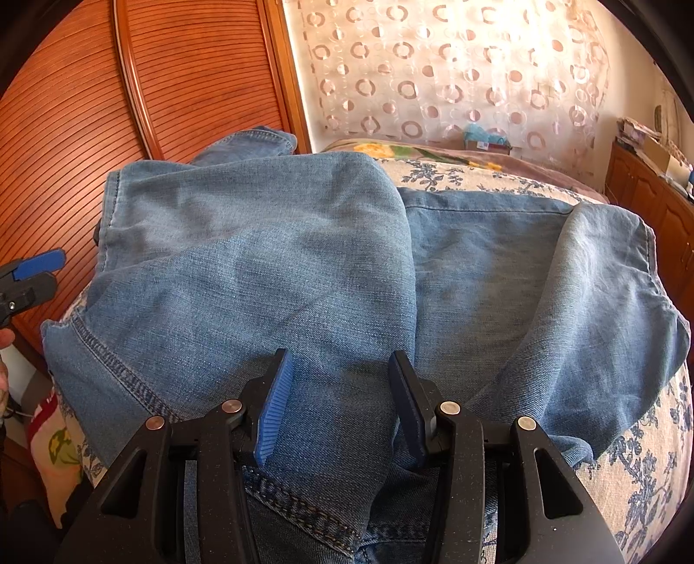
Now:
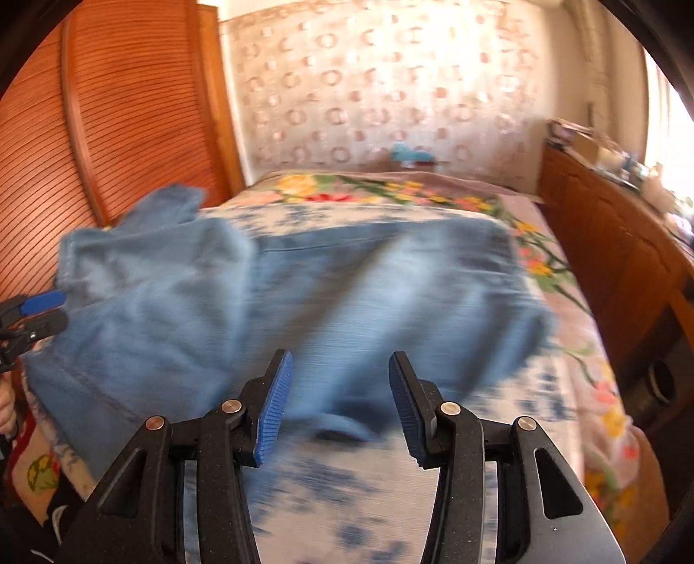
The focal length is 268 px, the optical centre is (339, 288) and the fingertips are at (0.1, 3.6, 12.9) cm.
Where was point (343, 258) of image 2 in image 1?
[505, 229]
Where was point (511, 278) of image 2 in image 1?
[653, 280]
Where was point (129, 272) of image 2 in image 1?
[213, 215]
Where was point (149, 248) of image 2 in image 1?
[247, 184]
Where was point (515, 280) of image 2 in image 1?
[655, 282]
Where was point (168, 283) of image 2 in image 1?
[285, 235]
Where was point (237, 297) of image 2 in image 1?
[405, 263]
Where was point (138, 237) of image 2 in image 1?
[228, 169]
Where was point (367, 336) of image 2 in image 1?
[573, 330]
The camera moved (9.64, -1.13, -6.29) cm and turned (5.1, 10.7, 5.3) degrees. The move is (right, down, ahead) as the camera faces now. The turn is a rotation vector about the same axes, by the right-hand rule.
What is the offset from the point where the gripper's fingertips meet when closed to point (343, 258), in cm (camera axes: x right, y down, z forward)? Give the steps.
Same point in image 1: (505, 229)
Lens distortion: too large to triangulate
Depth by eye: about 27.8 cm
Right of the camera = (x - centre x) * depth / focal length = (343 - 339) * 27.8 / 268 = 0.4 cm
Down from the camera = (y - centre y) * depth / focal length = (258 - 288) * 27.8 / 268 = -3.1 cm
Offset = (right, down, depth) - fingertips = (0.4, -3.1, 27.8) - (0.1, 3.6, 12.9) = (0.3, -6.7, 14.9) cm
Between the fingers? no
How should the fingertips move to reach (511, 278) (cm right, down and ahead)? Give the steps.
Same point in image 1: (653, 280)
Lens distortion: too large to triangulate
Depth by eye: about 22.5 cm
Right of the camera: about 17.1 cm
Down from the camera: about -0.9 cm
Offset = (right, down, depth) - fingertips = (17.1, -0.9, 22.5) - (0.1, 3.6, 12.9) = (17.0, -4.5, 9.6) cm
Between the fingers? no
